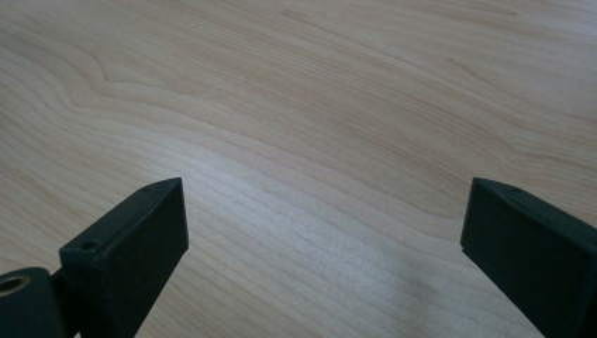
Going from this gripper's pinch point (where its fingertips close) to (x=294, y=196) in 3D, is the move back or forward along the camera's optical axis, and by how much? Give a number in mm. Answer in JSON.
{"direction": "forward", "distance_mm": 36}

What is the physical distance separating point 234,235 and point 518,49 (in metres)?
0.194

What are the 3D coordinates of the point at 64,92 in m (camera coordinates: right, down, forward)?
(-0.152, -0.050, 0.197)

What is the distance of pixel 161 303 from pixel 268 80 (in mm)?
131

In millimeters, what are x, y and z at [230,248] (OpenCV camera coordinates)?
(-31, 36, 139)

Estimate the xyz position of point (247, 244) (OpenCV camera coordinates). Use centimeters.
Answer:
(-2.3, 3.5, 14.0)

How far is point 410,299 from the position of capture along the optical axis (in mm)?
123

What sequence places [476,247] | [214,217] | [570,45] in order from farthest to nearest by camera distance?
[570,45], [214,217], [476,247]

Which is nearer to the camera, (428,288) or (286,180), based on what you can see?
(428,288)

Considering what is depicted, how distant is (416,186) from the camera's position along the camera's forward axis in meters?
0.146

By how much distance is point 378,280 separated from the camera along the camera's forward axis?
12.7 centimetres

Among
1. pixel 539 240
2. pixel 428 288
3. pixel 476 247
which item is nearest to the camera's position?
pixel 539 240

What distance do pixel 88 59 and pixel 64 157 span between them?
0.263 ft

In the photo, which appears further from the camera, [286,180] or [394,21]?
[394,21]

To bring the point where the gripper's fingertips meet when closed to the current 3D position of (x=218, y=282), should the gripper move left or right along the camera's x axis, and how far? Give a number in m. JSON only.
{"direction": "left", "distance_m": 0.043}

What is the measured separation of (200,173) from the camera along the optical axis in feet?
0.522

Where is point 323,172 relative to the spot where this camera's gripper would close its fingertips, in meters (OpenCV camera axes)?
(0.004, -0.005, 0.041)

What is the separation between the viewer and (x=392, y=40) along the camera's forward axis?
0.636 feet

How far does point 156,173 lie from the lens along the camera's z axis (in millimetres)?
161

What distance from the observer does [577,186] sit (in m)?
0.139

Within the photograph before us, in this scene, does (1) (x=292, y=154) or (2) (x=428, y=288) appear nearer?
(2) (x=428, y=288)

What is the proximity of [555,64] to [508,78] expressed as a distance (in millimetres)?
29

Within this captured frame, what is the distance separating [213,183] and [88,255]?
0.100 m

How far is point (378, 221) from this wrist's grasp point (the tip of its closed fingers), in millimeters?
42

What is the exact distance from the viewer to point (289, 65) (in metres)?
0.191

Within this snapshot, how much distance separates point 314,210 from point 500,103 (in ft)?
0.384

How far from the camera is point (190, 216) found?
149mm
